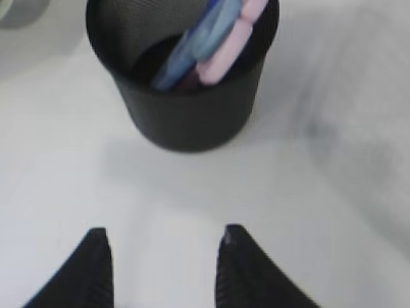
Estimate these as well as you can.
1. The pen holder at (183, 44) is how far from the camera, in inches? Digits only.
9.6
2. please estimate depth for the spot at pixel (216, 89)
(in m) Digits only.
0.198
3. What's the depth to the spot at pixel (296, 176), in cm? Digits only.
29.4
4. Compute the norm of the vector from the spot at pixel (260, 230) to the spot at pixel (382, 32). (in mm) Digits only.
146
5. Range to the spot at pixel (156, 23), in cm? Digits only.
28.4
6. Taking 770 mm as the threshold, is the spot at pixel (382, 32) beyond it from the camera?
No
